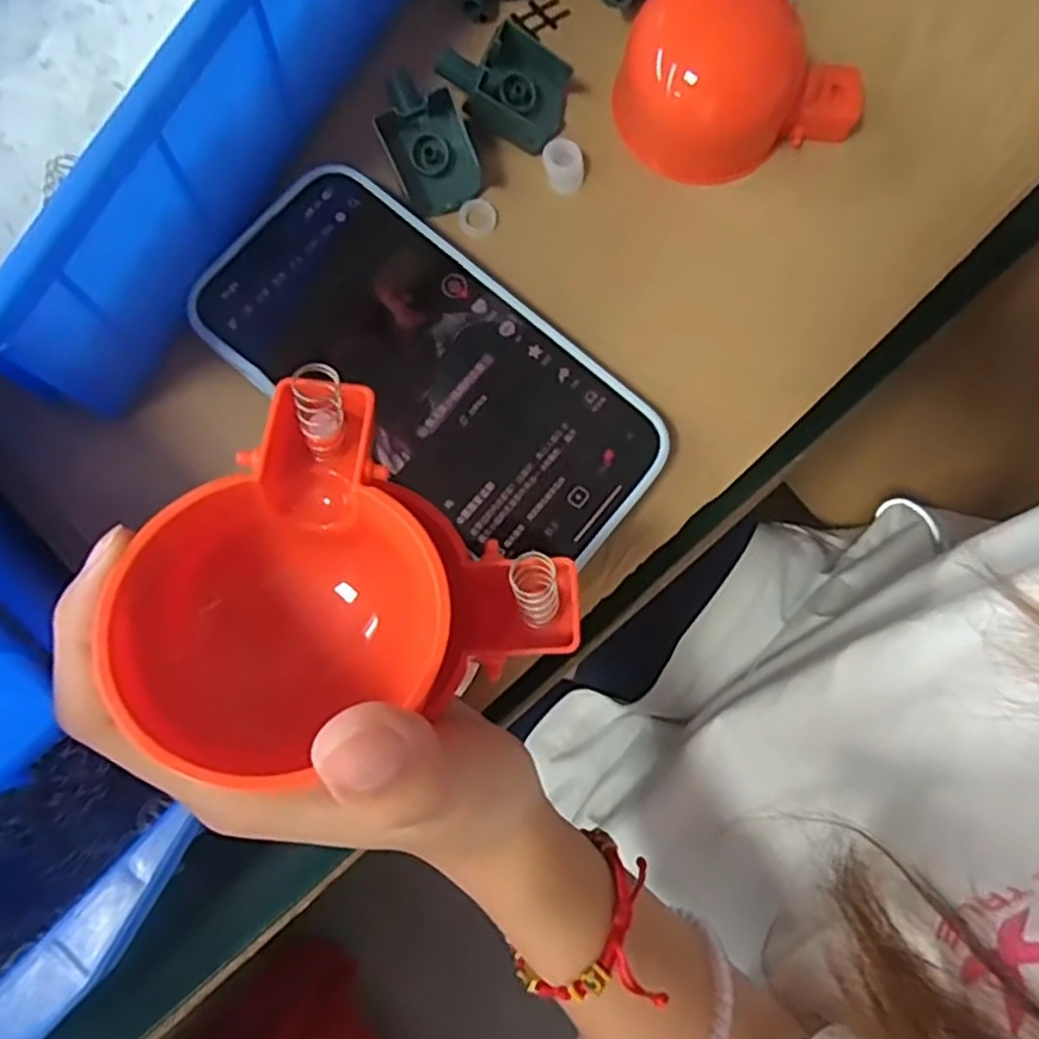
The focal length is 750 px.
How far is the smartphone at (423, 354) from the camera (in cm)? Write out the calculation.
Edge pixels: (248, 227), (619, 523)
Physical span across the line of sight ≈ 15.0 cm
Span in pixels = √((619 − 248)² + (523 − 227)²) = 475 px
Distance = focal length × physical span / span in pixels = 750 × 15.0 / 475 = 23.7 cm
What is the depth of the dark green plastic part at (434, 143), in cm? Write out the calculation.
Edge pixels: (394, 72), (457, 210)
Physical span across the line of sight ≈ 5.2 cm
Span in pixels = √((457 − 394)² + (210 − 72)²) = 152 px
Distance = focal length × physical span / span in pixels = 750 × 5.2 / 152 = 25.7 cm
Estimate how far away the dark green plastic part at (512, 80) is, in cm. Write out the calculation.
Edge pixels: (445, 50), (557, 136)
Physical span across the line of sight ≈ 4.8 cm
Span in pixels = √((557 − 445)² + (136 − 50)²) = 141 px
Distance = focal length × physical span / span in pixels = 750 × 4.8 / 141 = 25.5 cm
